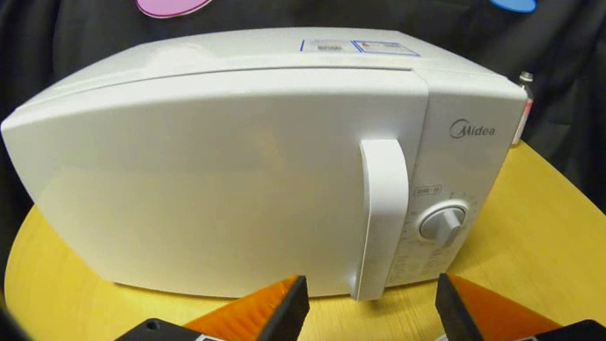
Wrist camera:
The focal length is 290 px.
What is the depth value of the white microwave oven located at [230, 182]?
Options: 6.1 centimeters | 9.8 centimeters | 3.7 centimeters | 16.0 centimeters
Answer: 16.0 centimeters
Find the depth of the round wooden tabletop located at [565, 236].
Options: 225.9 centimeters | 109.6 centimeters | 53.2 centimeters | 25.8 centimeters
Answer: 25.8 centimeters
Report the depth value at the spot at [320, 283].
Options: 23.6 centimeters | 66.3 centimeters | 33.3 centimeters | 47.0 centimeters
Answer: 23.6 centimeters
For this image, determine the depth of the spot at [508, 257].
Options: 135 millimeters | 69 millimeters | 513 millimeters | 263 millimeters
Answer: 263 millimeters
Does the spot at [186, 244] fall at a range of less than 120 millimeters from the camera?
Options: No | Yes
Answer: No
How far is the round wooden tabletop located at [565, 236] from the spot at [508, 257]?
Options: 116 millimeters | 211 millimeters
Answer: 116 millimeters
